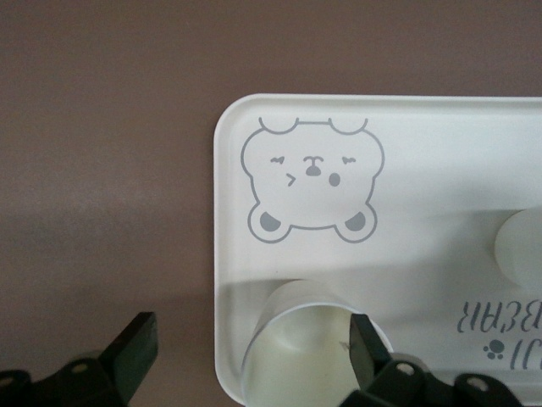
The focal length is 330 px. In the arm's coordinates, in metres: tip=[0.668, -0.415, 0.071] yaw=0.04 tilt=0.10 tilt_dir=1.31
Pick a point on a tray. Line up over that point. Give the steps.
Tray: at (378, 198)
Spot straight below the gripper: (253, 331)
Offset right in the picture ~ 0.090 m
Offset up in the picture ~ 0.066 m
Picture right, in the arm's axes = (cos(yaw), sin(yaw)) = (cos(0.04), sin(0.04)) = (0.999, 0.040)
Picture up, in the arm's axes = (-sin(yaw), cos(yaw)) = (-0.040, 0.999)
Move = offset right * picture right + offset up * picture up = 0.090 * (0.999, 0.040) + 0.066 * (-0.040, 0.999) = (0.087, 0.070) m
Goal = tip + move = (0.668, -0.415) + (0.087, 0.070) = (0.755, -0.345) m
Distance to move = sqrt(0.087**2 + 0.070**2) = 0.112 m
Lined up before moving (within 0.02 m)? 0.112 >= 0.02, so no
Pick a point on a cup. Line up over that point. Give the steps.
Cup: at (518, 242)
Spot straight below the gripper: (253, 331)
Offset right in the picture ~ 0.176 m
Offset up in the picture ~ 0.036 m
Picture right, in the arm's axes = (cos(yaw), sin(yaw)) = (cos(0.04), sin(0.04)) = (0.999, 0.040)
Picture up, in the arm's axes = (-sin(yaw), cos(yaw)) = (-0.040, 0.999)
Move = offset right * picture right + offset up * picture up = 0.176 * (0.999, 0.040) + 0.036 * (-0.040, 0.999) = (0.174, 0.043) m
Goal = tip + move = (0.668, -0.415) + (0.174, 0.043) = (0.842, -0.372) m
Distance to move = sqrt(0.174**2 + 0.043**2) = 0.179 m
Lined up before moving (within 0.02 m)? 0.179 >= 0.02, so no
